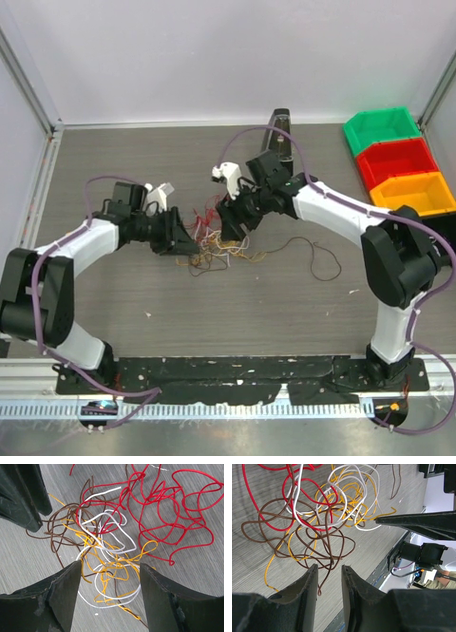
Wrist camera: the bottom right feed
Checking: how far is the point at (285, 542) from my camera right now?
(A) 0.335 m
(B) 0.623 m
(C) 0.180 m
C
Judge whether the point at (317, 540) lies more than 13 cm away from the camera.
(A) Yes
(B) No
A
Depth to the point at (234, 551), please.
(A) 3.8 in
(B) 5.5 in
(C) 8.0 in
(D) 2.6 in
B
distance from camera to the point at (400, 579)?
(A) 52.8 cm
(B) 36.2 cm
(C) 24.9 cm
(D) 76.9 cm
D
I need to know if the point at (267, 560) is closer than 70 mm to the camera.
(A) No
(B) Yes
A
